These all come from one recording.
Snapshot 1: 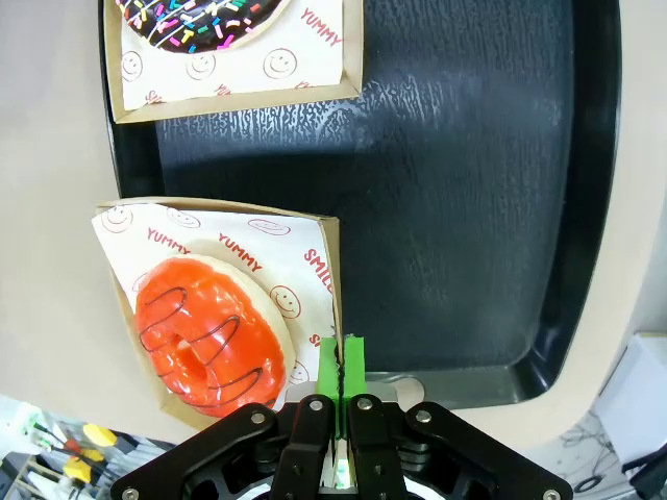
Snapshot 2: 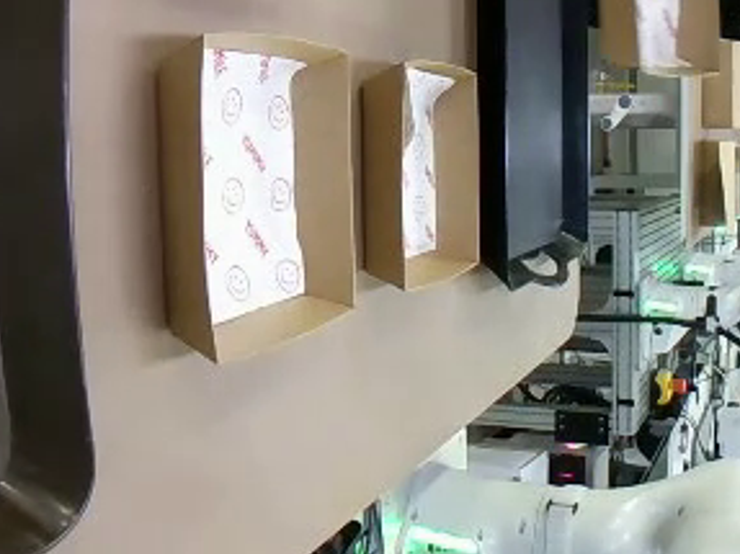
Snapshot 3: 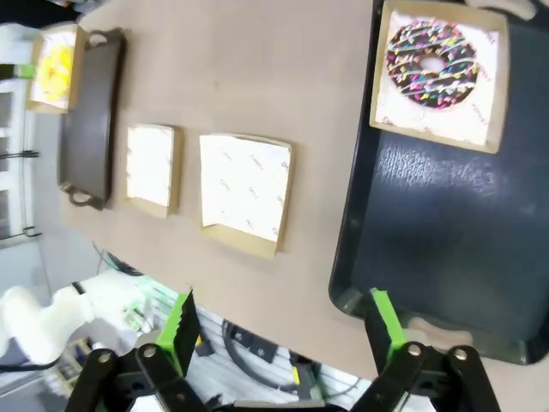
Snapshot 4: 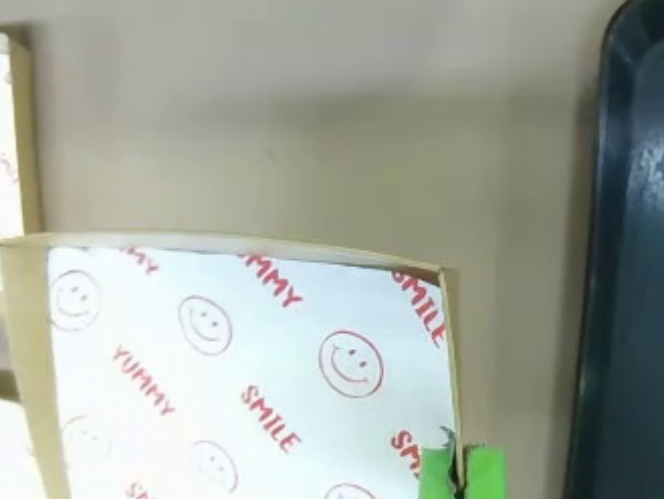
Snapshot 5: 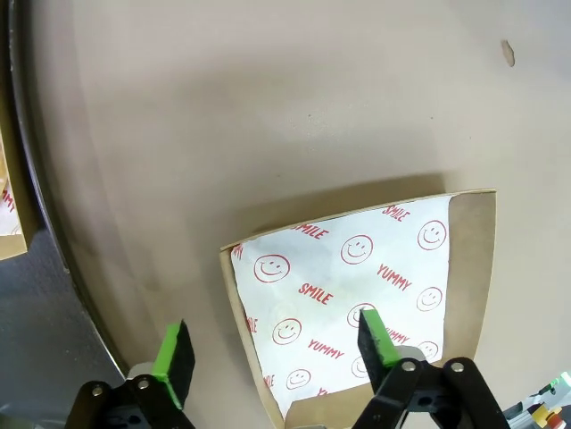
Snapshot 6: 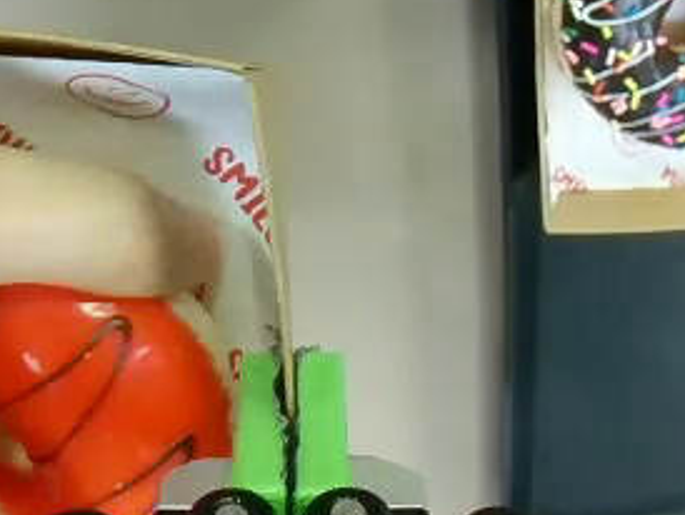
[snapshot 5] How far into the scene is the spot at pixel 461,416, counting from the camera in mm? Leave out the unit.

75

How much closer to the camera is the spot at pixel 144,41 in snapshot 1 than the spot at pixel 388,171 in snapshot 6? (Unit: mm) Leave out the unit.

195

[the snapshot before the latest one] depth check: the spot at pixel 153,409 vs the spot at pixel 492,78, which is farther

spot at pixel 492,78

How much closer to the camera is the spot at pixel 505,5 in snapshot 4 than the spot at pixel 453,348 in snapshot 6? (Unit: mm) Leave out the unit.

97

